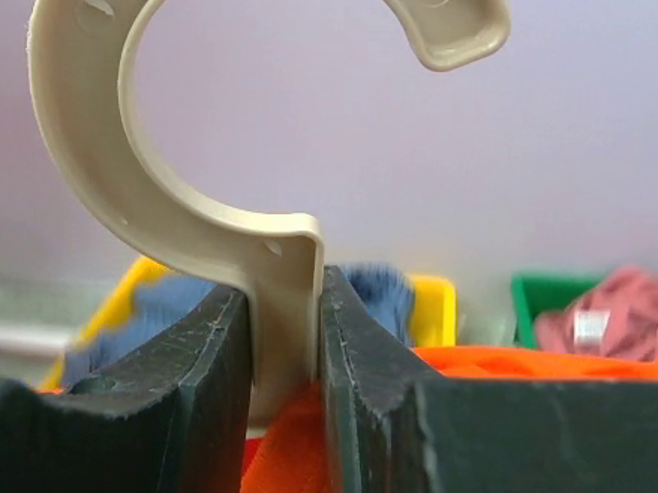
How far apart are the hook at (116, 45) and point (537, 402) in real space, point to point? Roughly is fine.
84 millimeters

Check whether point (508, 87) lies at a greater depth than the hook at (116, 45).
Yes

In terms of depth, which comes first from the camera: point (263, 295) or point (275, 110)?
Point (263, 295)

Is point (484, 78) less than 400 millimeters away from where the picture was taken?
No

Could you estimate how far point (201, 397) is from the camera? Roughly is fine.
68 millimeters

